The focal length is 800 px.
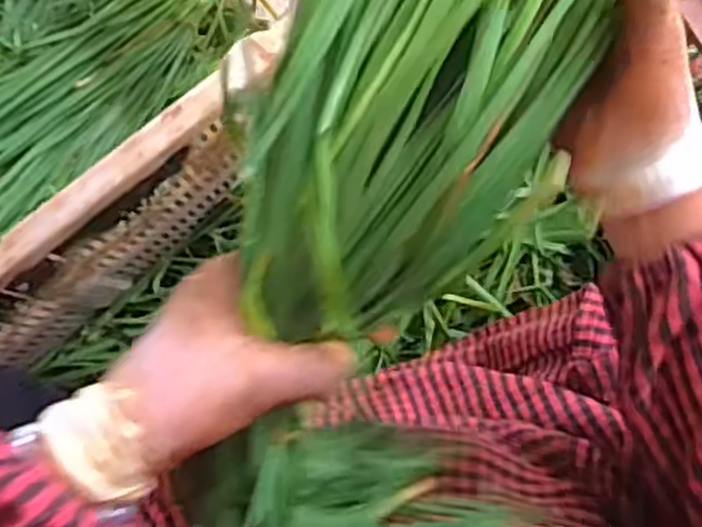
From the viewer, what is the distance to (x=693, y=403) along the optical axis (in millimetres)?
356

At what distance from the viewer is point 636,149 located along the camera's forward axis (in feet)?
1.125

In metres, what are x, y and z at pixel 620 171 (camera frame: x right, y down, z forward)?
(0.122, -0.042, 0.351)

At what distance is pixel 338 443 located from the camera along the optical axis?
48.3 cm

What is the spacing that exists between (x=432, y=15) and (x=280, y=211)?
0.333ft

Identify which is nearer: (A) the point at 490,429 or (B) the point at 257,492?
(B) the point at 257,492

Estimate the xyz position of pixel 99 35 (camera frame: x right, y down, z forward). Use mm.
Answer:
(-248, -228, 790)

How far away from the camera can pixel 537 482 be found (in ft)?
1.549

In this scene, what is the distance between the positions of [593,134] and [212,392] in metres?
0.203

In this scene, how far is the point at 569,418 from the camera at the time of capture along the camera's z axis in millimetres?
510

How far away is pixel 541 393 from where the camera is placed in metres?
0.541

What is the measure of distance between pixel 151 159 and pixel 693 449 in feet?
1.322

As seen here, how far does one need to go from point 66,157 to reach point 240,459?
0.480 m

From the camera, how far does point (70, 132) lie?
77.0cm

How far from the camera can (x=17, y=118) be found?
76.9 centimetres

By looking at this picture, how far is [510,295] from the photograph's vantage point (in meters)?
0.766

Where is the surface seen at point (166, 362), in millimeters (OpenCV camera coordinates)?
(-78, 41, 351)

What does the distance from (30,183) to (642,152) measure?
0.593 meters

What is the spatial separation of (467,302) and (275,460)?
1.334 ft
